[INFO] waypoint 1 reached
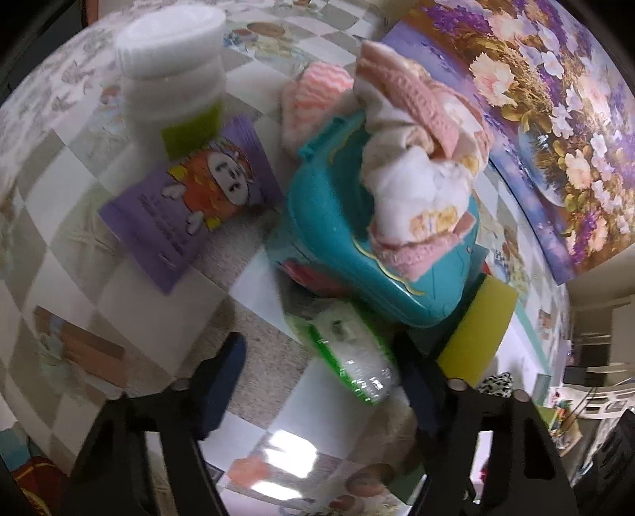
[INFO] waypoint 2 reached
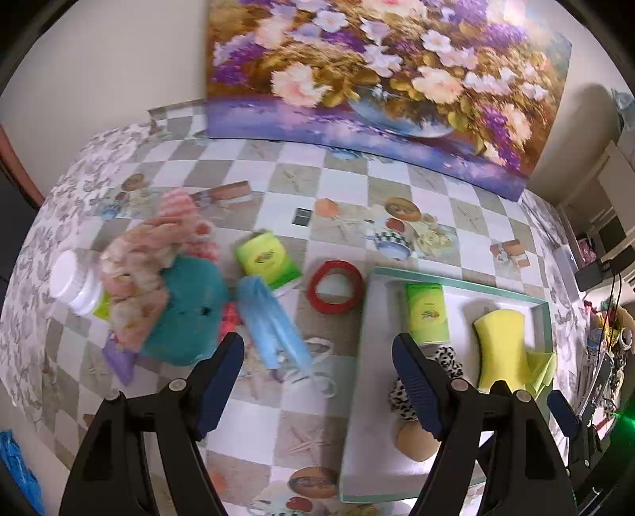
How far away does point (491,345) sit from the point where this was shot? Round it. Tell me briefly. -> The depth of point (491,345) is 8 inches.
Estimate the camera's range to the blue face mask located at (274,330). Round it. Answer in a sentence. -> From where the picture was taken, the blue face mask located at (274,330) is about 7 inches away.
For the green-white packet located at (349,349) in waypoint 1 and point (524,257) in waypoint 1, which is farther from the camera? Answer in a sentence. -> Of the green-white packet located at (349,349) in waypoint 1 and point (524,257) in waypoint 1, the one sitting further away is point (524,257) in waypoint 1.
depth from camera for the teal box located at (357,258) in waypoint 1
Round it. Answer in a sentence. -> From the lens, the teal box located at (357,258) in waypoint 1 is about 3 inches away.
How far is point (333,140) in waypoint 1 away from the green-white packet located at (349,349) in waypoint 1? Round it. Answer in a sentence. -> The 3D distance between point (333,140) in waypoint 1 and the green-white packet located at (349,349) in waypoint 1 comes to 3 inches.
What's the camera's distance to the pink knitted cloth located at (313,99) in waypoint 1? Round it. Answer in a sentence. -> The depth of the pink knitted cloth located at (313,99) in waypoint 1 is 6 inches.
